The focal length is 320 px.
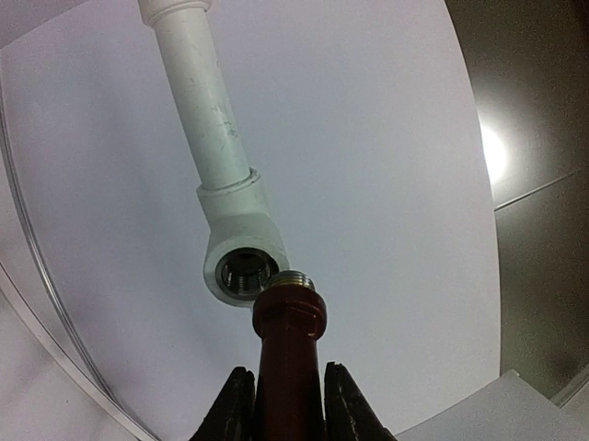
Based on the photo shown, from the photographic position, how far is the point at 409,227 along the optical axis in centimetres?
58.6

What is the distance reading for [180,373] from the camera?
1.838 feet

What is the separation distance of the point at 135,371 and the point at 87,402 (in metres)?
0.132

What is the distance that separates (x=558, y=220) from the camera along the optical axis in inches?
27.95

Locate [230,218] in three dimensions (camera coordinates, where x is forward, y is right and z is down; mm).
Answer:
(148, -27, -1)

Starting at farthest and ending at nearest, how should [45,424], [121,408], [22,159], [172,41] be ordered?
[121,408], [22,159], [45,424], [172,41]

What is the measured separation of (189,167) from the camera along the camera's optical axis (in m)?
0.501

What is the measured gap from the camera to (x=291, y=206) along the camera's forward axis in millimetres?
541

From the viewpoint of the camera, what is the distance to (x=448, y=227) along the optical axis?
60.4 cm

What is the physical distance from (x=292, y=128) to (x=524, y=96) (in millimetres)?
639

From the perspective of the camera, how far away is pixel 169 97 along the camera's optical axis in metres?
0.475

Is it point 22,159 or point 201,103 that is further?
point 22,159

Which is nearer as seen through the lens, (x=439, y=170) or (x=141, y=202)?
(x=141, y=202)

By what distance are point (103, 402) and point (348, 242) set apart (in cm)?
56.3

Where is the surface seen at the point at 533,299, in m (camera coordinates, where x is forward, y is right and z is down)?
(0.737, 0.738, 0.237)

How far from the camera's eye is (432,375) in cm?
67.0

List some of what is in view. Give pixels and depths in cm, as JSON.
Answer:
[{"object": "reddish-brown faucet", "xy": [290, 335], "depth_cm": 9.7}, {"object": "open socket", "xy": [237, 268], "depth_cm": 14.3}]

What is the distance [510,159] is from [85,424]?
1.056 meters
